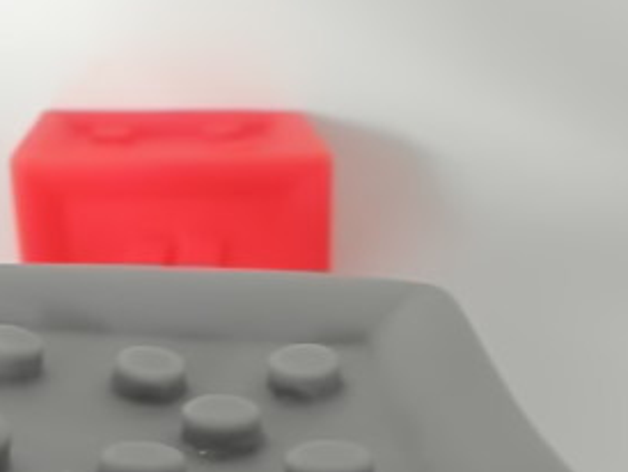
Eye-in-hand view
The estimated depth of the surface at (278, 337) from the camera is 0.102 metres.
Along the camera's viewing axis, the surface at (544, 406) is 0.268 metres out.
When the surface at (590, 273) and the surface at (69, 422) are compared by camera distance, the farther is the surface at (590, 273).
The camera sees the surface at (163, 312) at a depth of 0.101 metres.
